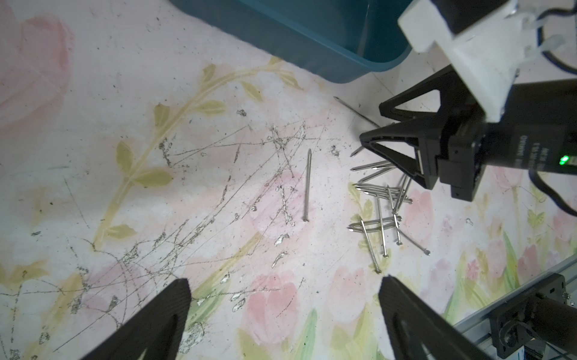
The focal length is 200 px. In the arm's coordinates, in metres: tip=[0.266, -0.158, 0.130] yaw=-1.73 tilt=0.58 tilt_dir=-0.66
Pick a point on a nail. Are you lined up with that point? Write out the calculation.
Nail: pixel (377, 269)
Where the gripper would land: (250, 232)
Gap right in the image ≈ 0.158 m
Gap up in the image ≈ -0.055 m
Image right, in the arm's axes = (cos(yaw), sin(yaw)) = (cos(-1.73), sin(-1.73)) = (-0.159, -0.987)
Image up, in the arm's axes = (-sin(yaw), cos(yaw)) = (0.987, -0.159)
Move = gap right × image right + gap up × image up = 0.158 × (-0.159, -0.987) + (-0.055) × (0.987, -0.159) = (-0.079, -0.147) m
Target = tip + move = (0.266, -0.158) + (-0.079, -0.147) = (0.187, -0.305) m
Distance to move = √((-0.079)² + (-0.147)²) = 0.167 m
Lined up (within 0.02 m)? 0.167 ≥ 0.02, so no
